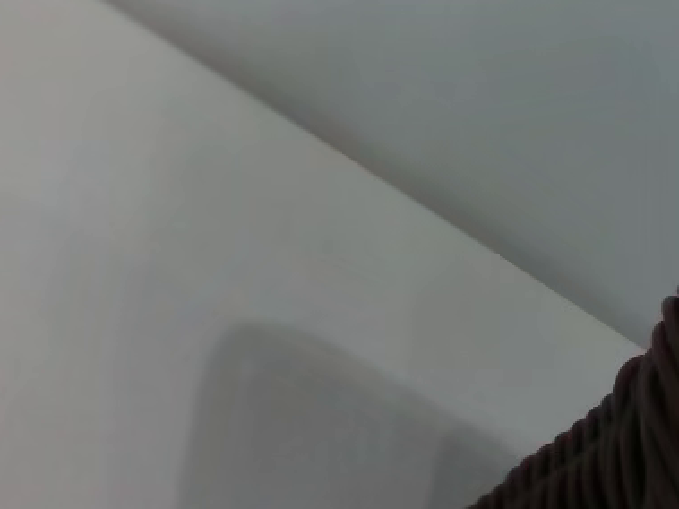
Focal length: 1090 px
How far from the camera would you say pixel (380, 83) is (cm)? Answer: Approximately 38.8 centimeters.
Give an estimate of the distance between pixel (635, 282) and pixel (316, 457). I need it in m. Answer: Approximately 0.208 meters.
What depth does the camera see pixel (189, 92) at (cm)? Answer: Approximately 35.7 centimeters.
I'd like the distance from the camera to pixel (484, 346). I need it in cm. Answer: Approximately 39.6 centimeters.
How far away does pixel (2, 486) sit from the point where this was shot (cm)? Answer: Approximately 24.5 centimeters.
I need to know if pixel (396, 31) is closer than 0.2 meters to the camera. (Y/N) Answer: N.
